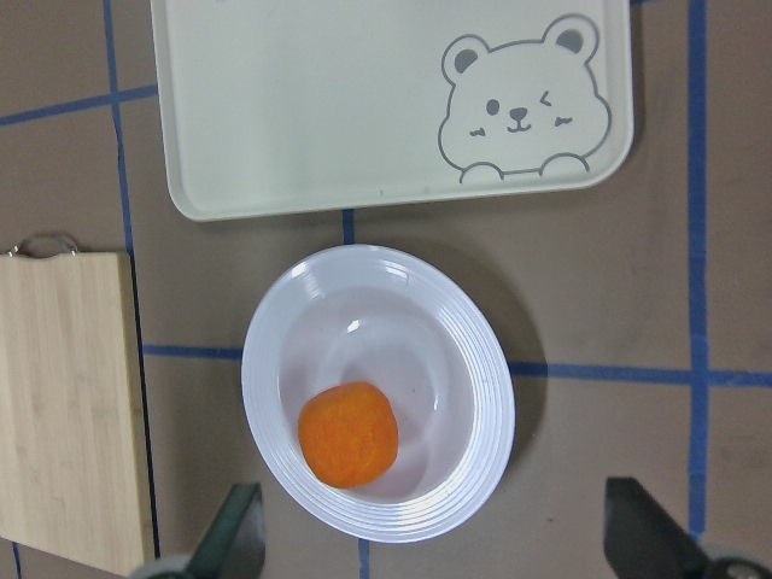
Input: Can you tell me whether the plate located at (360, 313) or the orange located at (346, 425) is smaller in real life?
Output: orange
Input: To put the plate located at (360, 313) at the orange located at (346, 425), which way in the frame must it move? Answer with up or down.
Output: down
